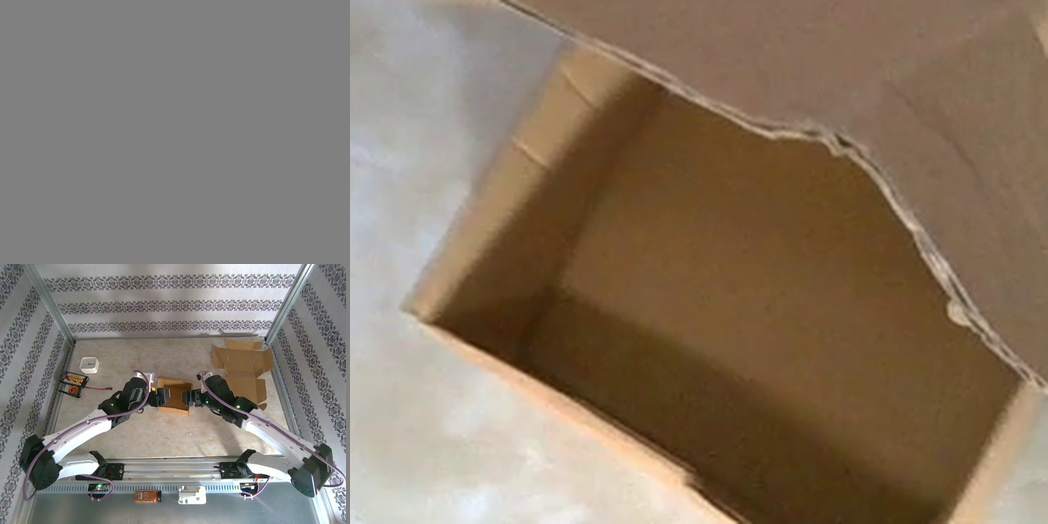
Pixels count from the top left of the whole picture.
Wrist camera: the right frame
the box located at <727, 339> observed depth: 31.4 centimeters
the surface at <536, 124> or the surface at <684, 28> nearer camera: the surface at <684, 28>
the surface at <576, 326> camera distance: 32.9 centimeters
